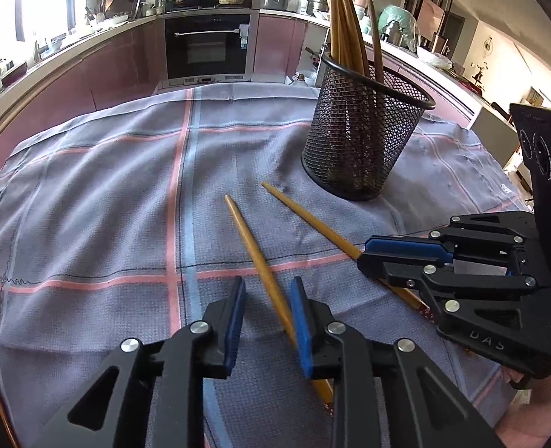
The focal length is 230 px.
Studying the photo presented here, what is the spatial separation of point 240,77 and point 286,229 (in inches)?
91.35

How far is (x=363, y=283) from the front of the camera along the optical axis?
139mm

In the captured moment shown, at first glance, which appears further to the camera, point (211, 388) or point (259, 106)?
point (259, 106)

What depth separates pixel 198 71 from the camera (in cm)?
177.4

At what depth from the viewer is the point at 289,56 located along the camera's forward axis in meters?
1.829

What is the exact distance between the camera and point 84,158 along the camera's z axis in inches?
6.31

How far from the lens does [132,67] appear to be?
101.8 centimetres

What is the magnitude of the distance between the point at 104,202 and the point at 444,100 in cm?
92.7

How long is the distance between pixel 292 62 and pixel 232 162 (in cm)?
226.9

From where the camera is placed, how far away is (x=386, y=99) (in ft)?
0.369

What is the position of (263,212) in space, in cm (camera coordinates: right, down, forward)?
(-0.8, -0.8, 16.0)

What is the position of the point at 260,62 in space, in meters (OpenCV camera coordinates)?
(-0.131, -1.559, 1.849)

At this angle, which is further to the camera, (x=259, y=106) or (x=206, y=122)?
(x=259, y=106)

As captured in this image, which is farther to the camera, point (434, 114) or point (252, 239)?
point (434, 114)

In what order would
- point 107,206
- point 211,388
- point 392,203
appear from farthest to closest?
point 392,203, point 107,206, point 211,388

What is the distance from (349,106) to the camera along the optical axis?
0.428 feet

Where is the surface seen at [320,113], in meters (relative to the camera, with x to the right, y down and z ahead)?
(0.034, -0.082, 0.157)

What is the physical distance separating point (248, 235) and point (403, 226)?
0.127m

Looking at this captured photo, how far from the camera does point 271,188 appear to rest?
17.3 centimetres

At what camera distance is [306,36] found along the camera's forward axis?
1480 millimetres

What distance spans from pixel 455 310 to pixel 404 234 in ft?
0.334

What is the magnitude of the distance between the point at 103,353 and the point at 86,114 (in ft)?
0.966

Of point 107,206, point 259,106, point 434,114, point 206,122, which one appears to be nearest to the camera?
point 107,206
